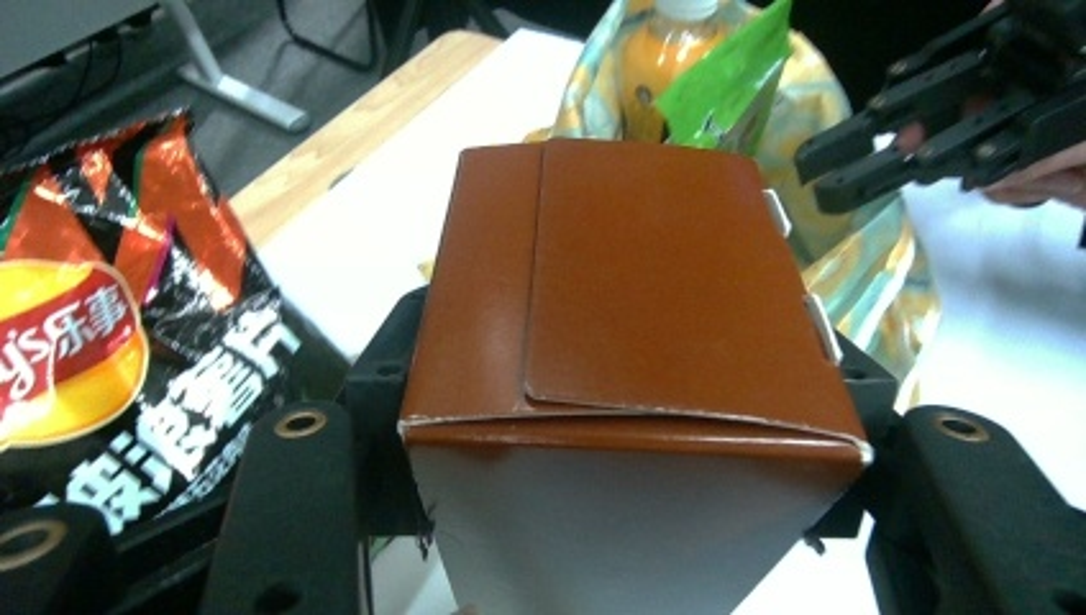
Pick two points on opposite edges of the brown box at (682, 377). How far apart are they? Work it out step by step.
Physical size ≈ 5.5 cm
Edges: (411, 377), (841, 377)
Apparent size = 841 - 411 = 430 px
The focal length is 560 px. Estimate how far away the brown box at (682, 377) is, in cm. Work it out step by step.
Depth = focal length × physical size / apparent size = 560 × 5.5 / 430 = 7.2 cm
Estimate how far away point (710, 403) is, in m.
0.067
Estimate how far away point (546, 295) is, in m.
0.078
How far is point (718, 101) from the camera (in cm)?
25.1
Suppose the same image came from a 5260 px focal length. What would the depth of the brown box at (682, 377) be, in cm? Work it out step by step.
Depth = focal length × physical size / apparent size = 5260 × 5.5 / 430 = 67.3 cm
